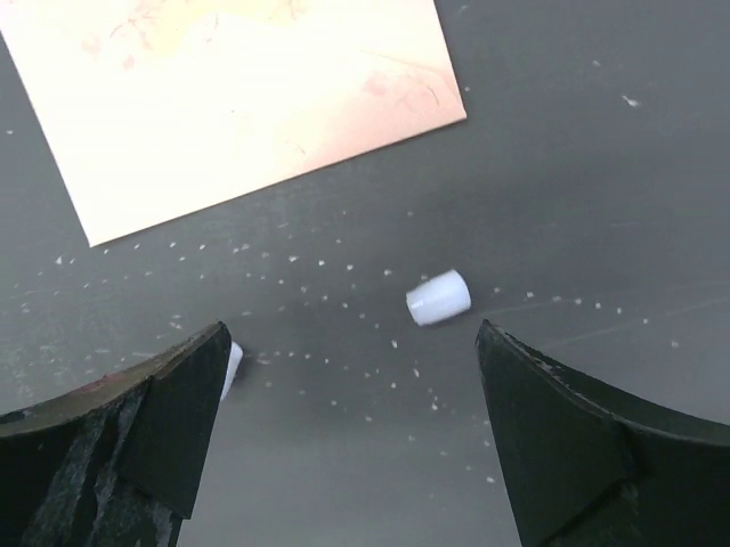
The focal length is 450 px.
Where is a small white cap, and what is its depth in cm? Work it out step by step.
Pixel: (441, 296)
Opposite edges: (411, 312), (467, 286)
Apparent size = √((467 - 411)² + (312 - 286)²) = 62 px
Real size ≈ 2.3 cm
Depth = focal length × real size / apparent size = 450 × 2.3 / 62 = 16.7 cm
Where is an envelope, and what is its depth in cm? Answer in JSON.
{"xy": [178, 107], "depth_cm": 17.3}
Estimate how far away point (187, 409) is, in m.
0.11
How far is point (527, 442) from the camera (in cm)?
10.6
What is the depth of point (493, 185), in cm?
17.3
